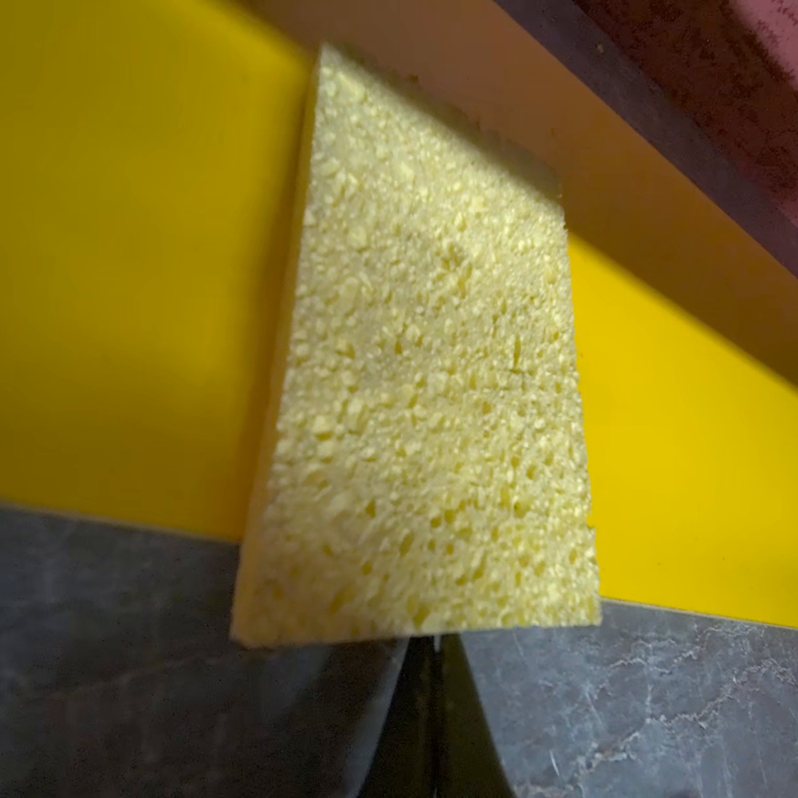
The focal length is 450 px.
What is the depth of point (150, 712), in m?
0.077
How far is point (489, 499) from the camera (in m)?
0.092
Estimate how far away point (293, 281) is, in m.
0.086
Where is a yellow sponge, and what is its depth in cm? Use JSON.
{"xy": [423, 387], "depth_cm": 9.1}
